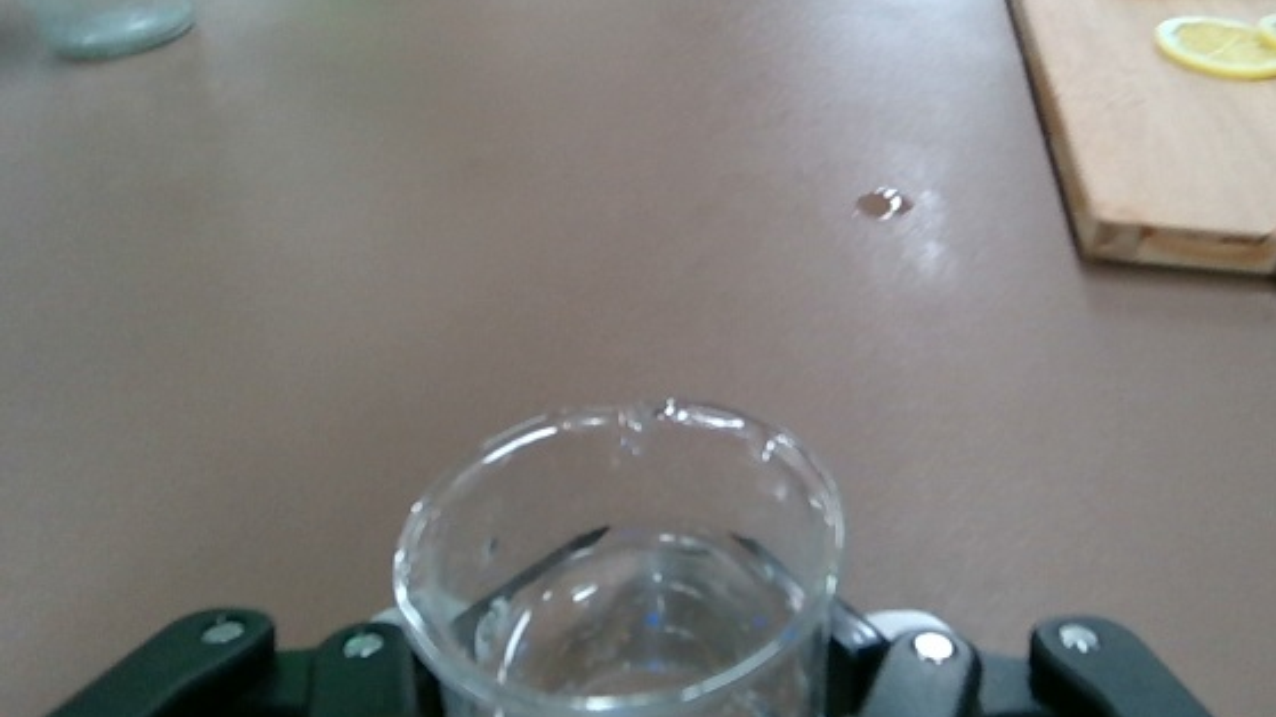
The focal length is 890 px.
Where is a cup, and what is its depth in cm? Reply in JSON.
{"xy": [617, 581], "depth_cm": 13.9}
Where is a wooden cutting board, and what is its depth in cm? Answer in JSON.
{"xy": [1190, 170], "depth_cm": 31.0}
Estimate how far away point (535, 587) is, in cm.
12.9
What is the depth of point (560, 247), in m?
0.305
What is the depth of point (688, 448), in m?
0.150
